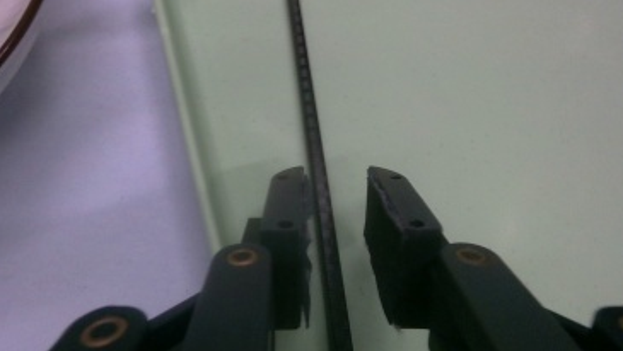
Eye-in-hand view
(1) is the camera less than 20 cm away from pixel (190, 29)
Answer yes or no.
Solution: yes
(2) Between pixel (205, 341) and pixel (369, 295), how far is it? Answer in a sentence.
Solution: It's about 7.1 cm.
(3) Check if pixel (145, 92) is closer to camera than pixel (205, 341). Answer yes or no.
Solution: no
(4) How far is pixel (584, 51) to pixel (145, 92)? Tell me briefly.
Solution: About 20.0 cm apart.
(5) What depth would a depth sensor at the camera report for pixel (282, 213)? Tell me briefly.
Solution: Close to 7.6 cm.
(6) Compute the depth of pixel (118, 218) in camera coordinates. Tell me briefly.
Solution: 10.3 cm from the camera.
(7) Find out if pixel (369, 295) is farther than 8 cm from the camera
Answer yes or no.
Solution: yes
